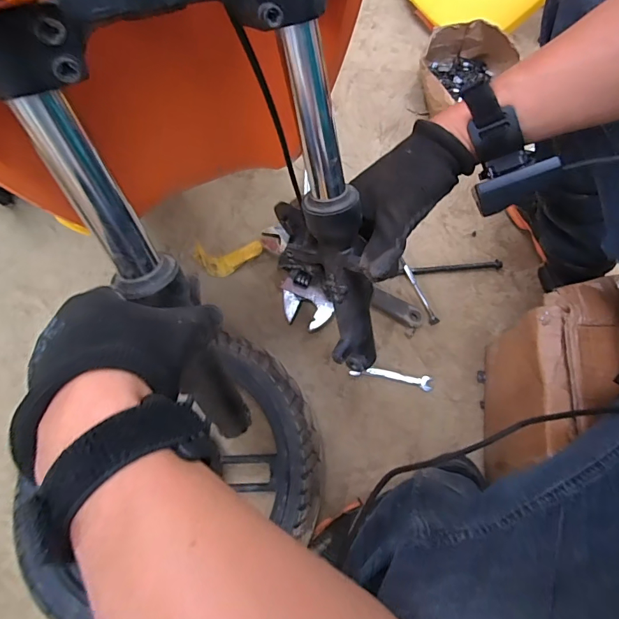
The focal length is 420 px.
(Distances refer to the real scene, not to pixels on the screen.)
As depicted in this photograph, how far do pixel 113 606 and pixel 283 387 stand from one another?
443 mm

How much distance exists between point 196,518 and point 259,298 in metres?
0.57

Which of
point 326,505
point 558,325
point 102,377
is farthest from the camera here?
point 326,505

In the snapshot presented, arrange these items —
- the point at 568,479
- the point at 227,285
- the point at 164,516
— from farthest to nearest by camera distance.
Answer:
1. the point at 227,285
2. the point at 568,479
3. the point at 164,516

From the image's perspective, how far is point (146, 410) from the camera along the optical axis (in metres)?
0.18

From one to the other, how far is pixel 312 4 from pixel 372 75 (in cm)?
65.0

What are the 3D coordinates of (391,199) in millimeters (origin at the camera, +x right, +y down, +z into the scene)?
(63, -85, 304)

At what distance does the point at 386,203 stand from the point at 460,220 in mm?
438

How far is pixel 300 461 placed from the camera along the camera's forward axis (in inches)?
22.40

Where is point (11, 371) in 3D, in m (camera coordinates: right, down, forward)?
(-0.454, 0.088, 0.727)

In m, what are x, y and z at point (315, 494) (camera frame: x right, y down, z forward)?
(0.013, 0.236, 0.583)

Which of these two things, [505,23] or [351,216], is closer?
[351,216]

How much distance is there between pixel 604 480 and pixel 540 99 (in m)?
0.26

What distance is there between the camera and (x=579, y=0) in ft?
0.95

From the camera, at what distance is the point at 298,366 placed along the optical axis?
672mm

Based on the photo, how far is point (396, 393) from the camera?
65.4 centimetres

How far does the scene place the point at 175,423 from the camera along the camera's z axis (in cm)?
19.1

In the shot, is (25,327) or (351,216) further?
(25,327)

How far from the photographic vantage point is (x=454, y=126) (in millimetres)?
290

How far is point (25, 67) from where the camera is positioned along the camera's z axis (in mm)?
188

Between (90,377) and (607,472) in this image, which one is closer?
(90,377)

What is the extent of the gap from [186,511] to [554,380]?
416 mm

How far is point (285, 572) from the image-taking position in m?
0.15
